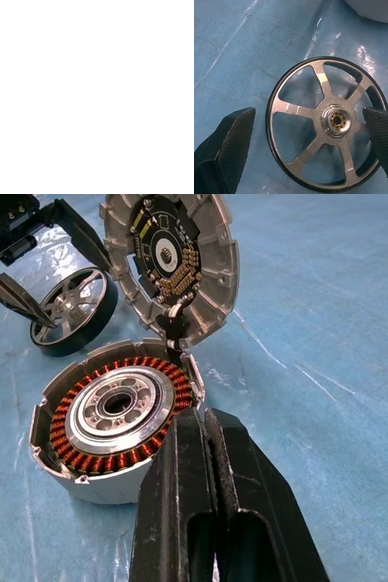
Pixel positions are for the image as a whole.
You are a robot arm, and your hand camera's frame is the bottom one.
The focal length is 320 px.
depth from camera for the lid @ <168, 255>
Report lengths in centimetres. 15.2 centimetres
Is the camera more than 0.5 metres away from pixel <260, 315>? No
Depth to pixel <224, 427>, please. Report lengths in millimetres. 79 millimetres
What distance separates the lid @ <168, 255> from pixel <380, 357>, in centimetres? 12.9 centimetres
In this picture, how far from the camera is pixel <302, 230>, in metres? 0.305 metres
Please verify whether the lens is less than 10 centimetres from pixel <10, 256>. No
